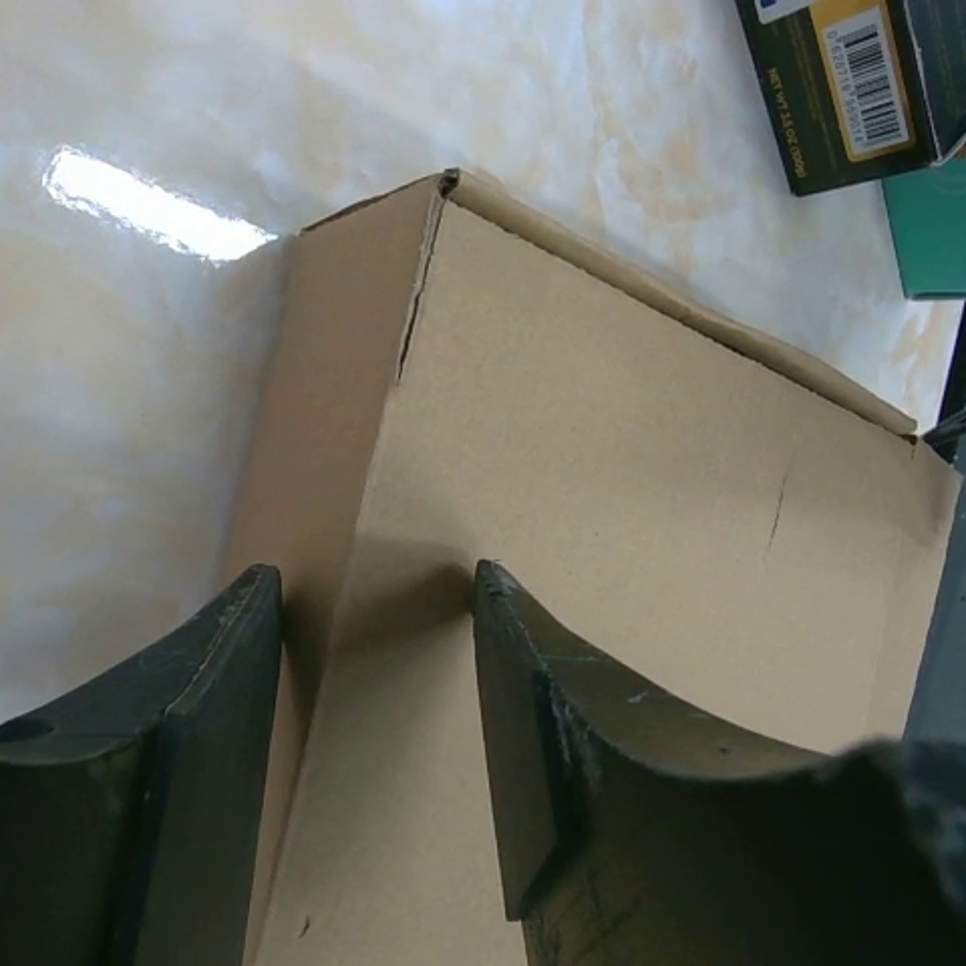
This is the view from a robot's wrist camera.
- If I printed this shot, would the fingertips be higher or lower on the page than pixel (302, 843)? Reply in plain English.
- The fingertips are higher in the shot.
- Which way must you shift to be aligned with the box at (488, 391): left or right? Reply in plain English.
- With respect to the fingers, the box at (488, 391) is located on the right.
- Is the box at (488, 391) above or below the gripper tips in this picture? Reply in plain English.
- In the picture, the box at (488, 391) is above the gripper tips.
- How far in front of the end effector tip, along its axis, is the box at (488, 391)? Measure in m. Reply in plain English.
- The approach-axis offset between the TCP and the box at (488, 391) is 0.032 m.
